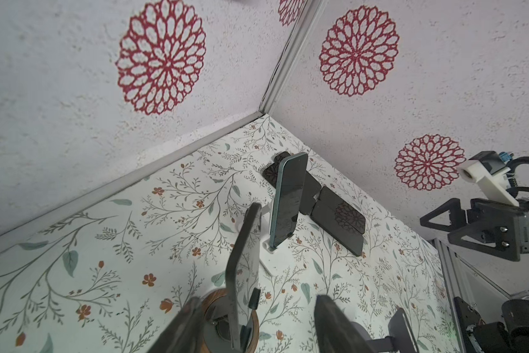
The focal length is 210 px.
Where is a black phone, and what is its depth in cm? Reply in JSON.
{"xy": [346, 214], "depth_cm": 57.0}
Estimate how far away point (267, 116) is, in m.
0.739
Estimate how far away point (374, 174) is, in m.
0.734
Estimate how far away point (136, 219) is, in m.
0.333
